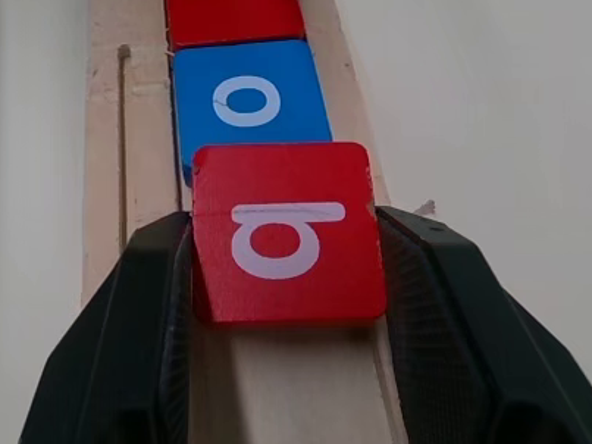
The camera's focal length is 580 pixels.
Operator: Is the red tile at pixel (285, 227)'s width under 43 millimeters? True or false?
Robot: True.
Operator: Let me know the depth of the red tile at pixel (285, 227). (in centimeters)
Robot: 9.4 centimeters.
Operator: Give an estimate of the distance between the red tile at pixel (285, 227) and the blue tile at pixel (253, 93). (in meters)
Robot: 0.035 meters.
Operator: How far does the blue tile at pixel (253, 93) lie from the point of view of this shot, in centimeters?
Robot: 11.8 centimeters.
